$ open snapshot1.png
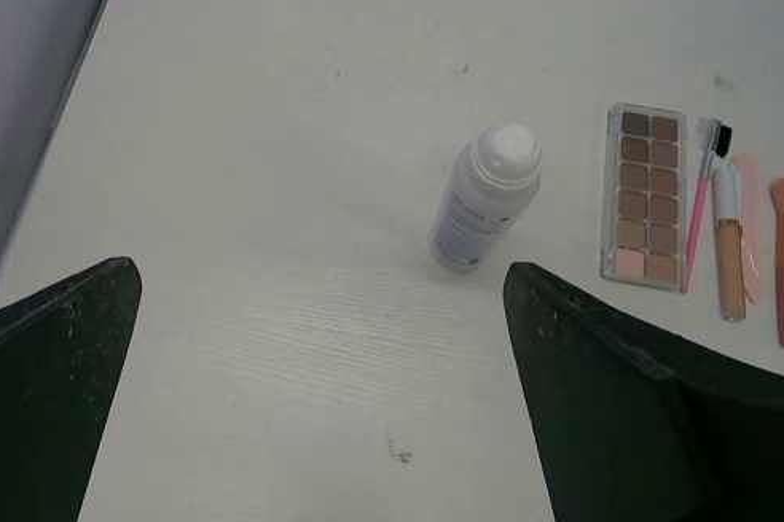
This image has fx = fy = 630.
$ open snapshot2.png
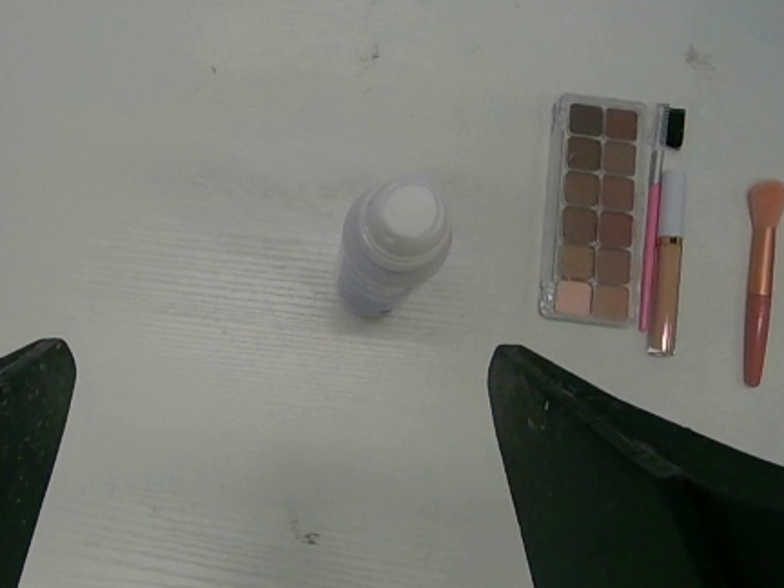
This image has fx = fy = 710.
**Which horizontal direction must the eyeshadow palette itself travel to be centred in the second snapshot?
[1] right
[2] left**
2

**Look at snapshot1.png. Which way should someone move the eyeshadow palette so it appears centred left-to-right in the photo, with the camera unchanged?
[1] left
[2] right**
1

